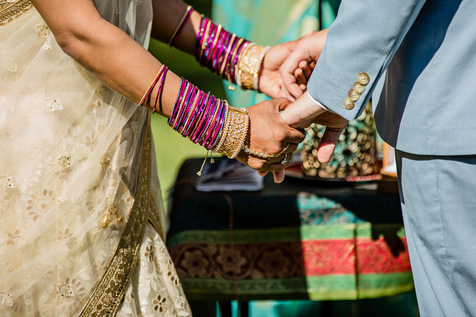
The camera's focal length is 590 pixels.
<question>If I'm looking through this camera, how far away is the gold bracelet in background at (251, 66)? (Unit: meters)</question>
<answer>0.922 metres</answer>
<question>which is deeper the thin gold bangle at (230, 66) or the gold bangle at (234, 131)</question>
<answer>the thin gold bangle</answer>
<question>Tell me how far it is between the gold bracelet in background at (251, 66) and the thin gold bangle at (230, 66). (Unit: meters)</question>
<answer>0.034 metres</answer>
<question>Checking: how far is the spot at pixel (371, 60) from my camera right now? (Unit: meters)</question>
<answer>0.652 metres</answer>
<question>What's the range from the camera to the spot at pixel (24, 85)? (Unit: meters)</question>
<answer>0.683 metres</answer>
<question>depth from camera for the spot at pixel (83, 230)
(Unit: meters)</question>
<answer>0.694 metres</answer>
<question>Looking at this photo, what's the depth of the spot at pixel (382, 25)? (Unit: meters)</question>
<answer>0.632 metres</answer>
